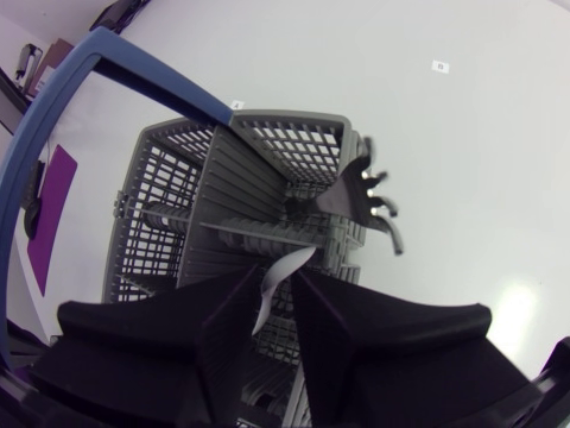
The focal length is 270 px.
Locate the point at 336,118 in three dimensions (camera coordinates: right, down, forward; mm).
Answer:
(26, -48, 128)

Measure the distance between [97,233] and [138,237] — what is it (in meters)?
0.265

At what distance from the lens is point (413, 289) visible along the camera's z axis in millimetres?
192

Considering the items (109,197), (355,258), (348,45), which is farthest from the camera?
(109,197)

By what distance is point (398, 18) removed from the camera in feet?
0.787

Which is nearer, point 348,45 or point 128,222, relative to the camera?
point 128,222

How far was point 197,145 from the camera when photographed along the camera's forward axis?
0.189m

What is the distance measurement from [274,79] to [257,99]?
32mm

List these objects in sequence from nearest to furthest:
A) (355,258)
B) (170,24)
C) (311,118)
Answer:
(311,118)
(355,258)
(170,24)

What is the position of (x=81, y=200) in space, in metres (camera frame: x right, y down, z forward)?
(-0.388, -0.021, 0.409)

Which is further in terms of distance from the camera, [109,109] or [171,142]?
[109,109]

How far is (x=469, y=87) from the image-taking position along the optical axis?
198 millimetres

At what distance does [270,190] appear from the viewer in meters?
0.203

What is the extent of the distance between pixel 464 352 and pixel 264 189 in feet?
0.567

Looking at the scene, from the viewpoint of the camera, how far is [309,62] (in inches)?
10.69

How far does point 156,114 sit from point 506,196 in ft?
1.474

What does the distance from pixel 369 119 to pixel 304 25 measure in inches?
6.82

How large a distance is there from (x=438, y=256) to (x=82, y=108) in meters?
0.790

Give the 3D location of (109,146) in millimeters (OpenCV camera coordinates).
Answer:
(-312, -116, 398)

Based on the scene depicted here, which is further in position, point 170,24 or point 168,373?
point 170,24

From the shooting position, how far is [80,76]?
7.2cm

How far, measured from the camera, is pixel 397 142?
0.720 ft

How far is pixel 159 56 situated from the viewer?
1.331 ft
